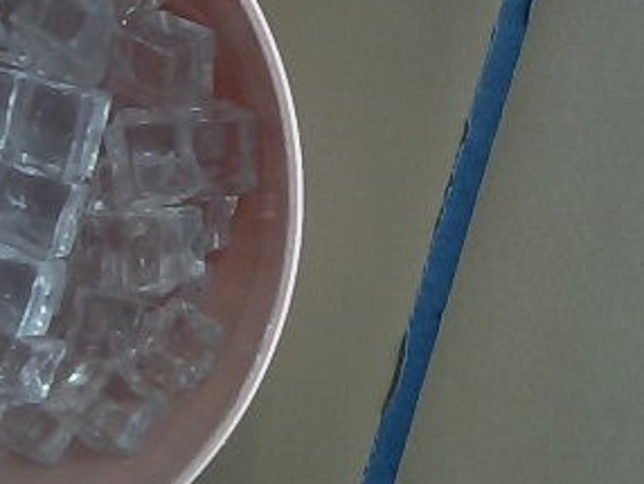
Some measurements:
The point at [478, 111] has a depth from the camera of 333 millimeters.
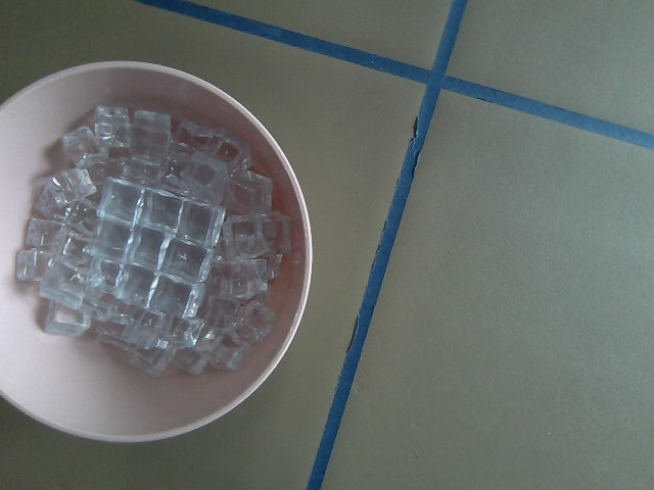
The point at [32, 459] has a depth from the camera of 348 millimeters.
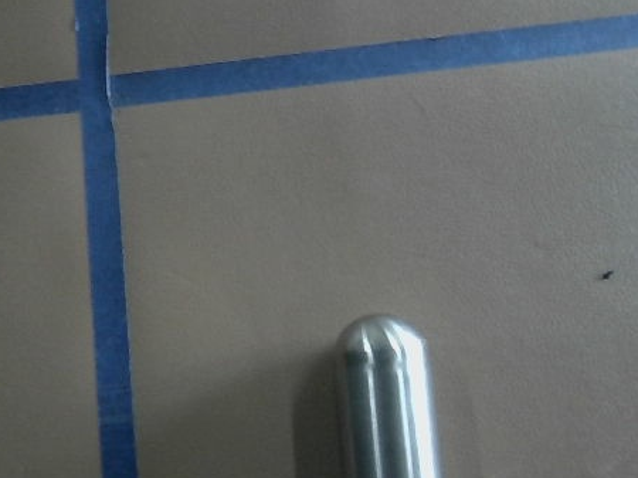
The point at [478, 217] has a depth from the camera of 186 millimeters.
